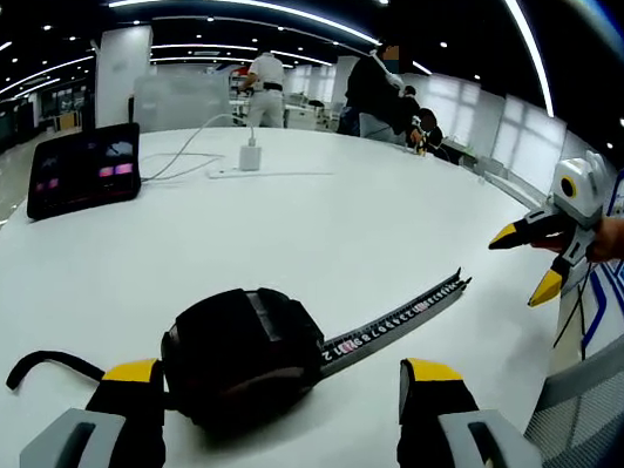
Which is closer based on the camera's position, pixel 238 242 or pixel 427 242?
pixel 238 242

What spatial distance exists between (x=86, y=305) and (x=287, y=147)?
2.299ft

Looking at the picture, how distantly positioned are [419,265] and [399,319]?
0.417ft

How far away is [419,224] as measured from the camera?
1.419 ft

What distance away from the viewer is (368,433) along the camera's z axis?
12.5cm

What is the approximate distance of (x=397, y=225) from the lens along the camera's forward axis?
0.405m

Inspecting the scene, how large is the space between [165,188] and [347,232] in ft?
1.024

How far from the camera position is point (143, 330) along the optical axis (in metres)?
0.153

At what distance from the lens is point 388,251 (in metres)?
0.329

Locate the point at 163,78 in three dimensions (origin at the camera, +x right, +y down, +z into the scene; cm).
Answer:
(-60.8, -68.5, 76.0)

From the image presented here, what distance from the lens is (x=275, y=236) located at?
1.001 ft

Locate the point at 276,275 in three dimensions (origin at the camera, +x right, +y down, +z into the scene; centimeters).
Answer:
(-3.6, 4.2, 24.7)

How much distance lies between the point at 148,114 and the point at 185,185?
0.731 metres

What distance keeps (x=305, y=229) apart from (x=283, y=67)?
8.504ft

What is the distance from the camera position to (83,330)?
12.8 centimetres

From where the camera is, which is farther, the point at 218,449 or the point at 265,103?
the point at 265,103

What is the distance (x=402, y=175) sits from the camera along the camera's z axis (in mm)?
742

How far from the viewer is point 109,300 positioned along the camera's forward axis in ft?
0.535

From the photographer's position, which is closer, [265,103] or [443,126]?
[265,103]

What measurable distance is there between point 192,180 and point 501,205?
1.147 meters

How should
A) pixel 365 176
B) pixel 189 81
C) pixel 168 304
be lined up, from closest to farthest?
1. pixel 168 304
2. pixel 365 176
3. pixel 189 81

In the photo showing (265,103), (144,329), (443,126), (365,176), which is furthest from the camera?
(443,126)

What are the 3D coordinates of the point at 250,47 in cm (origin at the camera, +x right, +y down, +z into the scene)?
(-135.9, -458.7, 463.9)
